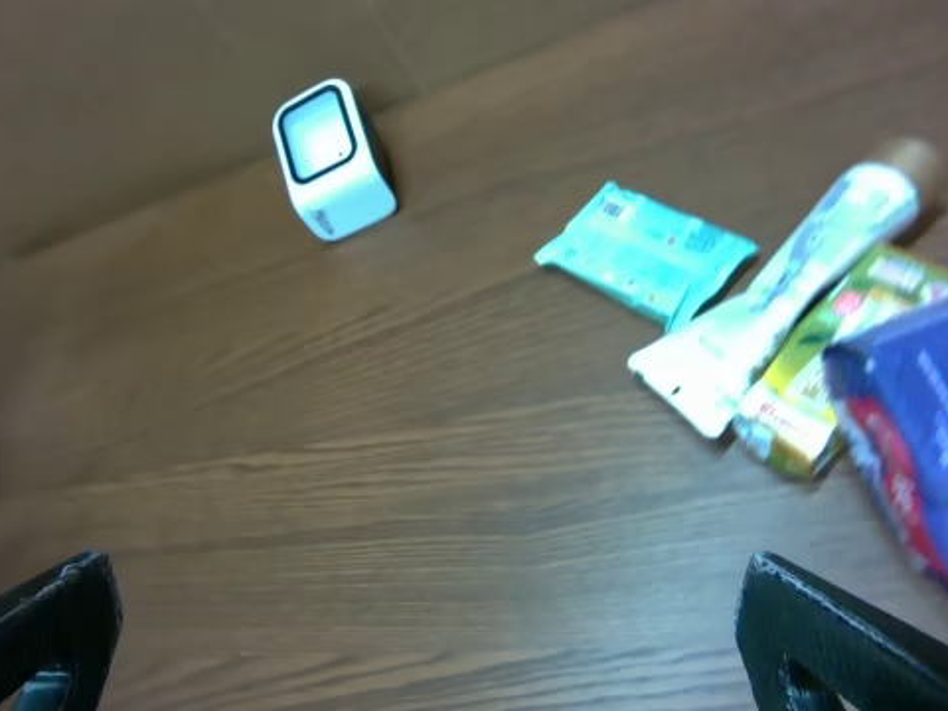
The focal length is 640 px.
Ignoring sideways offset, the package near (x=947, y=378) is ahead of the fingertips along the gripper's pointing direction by 18.7 centimetres.
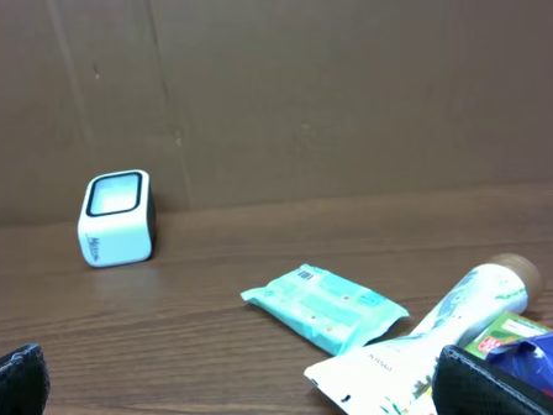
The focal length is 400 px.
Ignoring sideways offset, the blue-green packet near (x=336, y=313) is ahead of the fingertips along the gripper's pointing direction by 21.5 centimetres.
